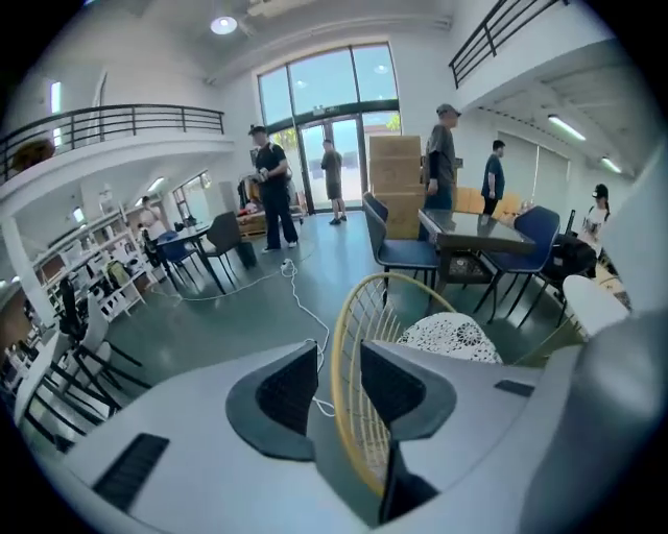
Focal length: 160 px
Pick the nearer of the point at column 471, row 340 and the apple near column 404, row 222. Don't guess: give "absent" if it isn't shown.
absent
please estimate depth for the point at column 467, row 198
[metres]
Somewhere near 2.70 m.
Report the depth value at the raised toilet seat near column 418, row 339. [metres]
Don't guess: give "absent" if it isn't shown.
absent
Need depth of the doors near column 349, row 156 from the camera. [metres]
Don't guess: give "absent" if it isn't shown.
Roughly 3.46 m.
